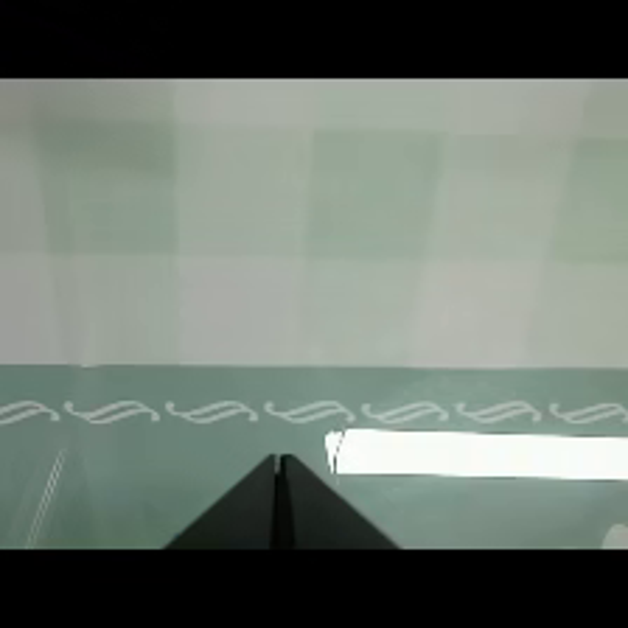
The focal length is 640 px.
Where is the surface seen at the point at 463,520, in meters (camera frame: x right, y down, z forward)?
(0.082, 0.074, 0.276)

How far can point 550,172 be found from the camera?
0.208 m

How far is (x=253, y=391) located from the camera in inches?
9.46

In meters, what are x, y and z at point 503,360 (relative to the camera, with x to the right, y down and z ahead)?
(0.086, 0.004, 0.240)

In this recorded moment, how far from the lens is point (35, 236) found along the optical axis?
0.680 ft

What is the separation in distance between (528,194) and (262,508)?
0.137 meters

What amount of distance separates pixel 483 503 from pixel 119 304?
0.171 meters

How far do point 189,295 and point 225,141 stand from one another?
5.3 centimetres

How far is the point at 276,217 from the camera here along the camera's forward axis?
0.209m

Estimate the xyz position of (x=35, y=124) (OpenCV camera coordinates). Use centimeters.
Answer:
(-7.0, -6.7, 19.1)

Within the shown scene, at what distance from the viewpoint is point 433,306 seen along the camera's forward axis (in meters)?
0.228

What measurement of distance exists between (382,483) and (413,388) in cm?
4.7

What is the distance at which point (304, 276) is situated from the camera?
0.220 m

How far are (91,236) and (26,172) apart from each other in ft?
0.088

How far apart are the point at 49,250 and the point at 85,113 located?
4.6 centimetres

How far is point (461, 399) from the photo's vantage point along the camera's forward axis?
247 millimetres

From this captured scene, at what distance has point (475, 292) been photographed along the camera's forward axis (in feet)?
0.742

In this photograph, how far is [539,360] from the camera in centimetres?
24.1
